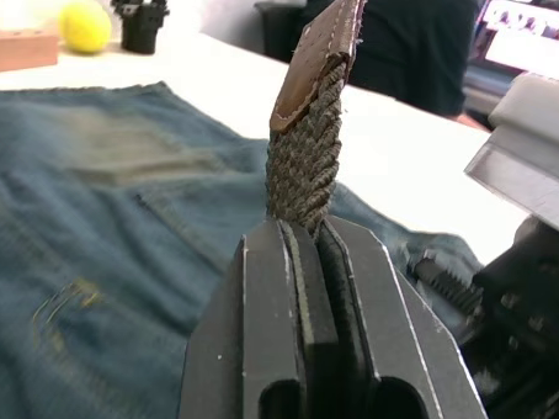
Q1. Can you tell how far the spot at [16, 77] is from the camera? Use cm. Answer in a sentence.
A1. The spot at [16, 77] has a depth from the camera of 50.7 centimeters.

Q2. distance the seated person at pixel [400, 25] and the spot at [522, 147]
Use cm. Answer in a sentence.
A2. The distance separating the seated person at pixel [400, 25] and the spot at [522, 147] is roughly 93.6 centimeters.

Q3. Give me the range from the camera to the seated person at pixel [400, 25]. Use cm. Answer in a sentence.
A3. The distance from the camera to the seated person at pixel [400, 25] comes out to 97.0 centimeters.

Q4. How far back is the spot at [416, 26] relative to the spot at [145, 325], as seen by the camera? Use cm. Answer in a sentence.
A4. Measured from the camera, the spot at [416, 26] sits behind the spot at [145, 325] by 75.4 centimeters.

Q5. Find the depth of the spot at [367, 285]. Use cm. Answer in a sentence.
A5. In this image, the depth of the spot at [367, 285] is roughly 6.7 centimeters.

Q6. Report the depth value at the spot at [522, 147]. Use cm. Answer in a sentence.
A6. In camera coordinates, the spot at [522, 147] has a depth of 11.9 centimeters.

Q7. How far does the spot at [40, 359] lie from the point of view of this shot? Use cm. Answer in a sentence.
A7. The estimated depth of the spot at [40, 359] from the camera is 18.5 centimeters.

Q8. What's the z-distance of the spot at [514, 195] from the camera? Use cm. Answer in a sentence.
A8. Looking through the camera, the spot at [514, 195] is about 11.9 centimeters away.

